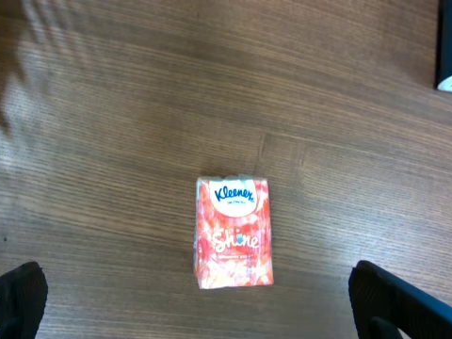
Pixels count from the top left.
Distance from the claw tips to the packet @ x=233, y=232 is estimated at 11.4 cm.
